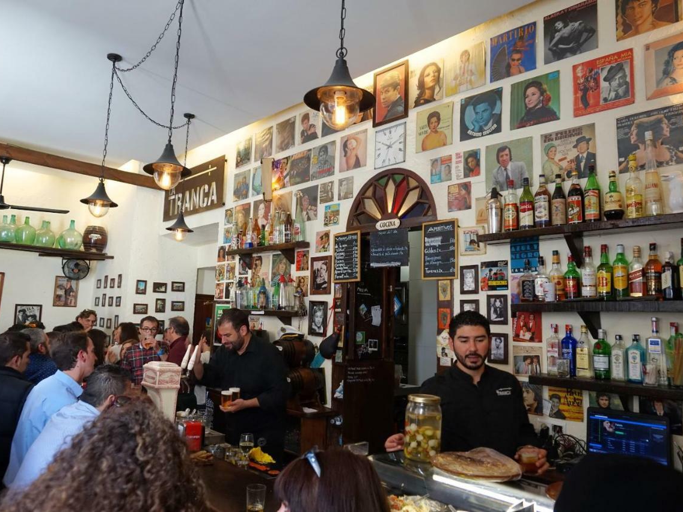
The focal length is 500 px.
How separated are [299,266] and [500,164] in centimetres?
244

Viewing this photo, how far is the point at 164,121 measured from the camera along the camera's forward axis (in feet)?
20.1

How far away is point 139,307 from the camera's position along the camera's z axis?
777 centimetres

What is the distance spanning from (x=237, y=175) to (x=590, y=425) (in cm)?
495

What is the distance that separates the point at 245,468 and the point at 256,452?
0.20 meters

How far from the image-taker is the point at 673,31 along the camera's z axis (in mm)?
3089

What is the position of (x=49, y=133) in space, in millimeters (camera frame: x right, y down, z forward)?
(-3915, -1638, 6578)

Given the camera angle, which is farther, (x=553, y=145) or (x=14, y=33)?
(x=14, y=33)

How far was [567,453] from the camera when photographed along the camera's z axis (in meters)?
3.15

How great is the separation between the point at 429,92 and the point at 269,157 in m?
2.28

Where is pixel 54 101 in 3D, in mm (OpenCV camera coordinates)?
(-3267, -1761, 5593)

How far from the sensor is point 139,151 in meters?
7.19

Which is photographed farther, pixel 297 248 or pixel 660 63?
pixel 297 248

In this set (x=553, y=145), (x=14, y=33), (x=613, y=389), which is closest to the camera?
(x=613, y=389)

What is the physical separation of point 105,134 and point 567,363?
6.12 m

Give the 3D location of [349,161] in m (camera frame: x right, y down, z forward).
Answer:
(0.07, -0.94, 4.97)

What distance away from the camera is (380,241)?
14.9 ft

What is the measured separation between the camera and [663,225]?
9.35ft

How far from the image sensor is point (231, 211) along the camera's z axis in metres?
6.51

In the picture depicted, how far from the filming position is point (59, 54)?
15.0 ft

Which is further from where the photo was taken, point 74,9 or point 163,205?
point 163,205

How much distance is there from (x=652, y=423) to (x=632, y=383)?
0.24 metres

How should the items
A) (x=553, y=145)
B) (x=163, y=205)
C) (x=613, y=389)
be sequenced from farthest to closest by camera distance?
(x=163, y=205) > (x=553, y=145) > (x=613, y=389)
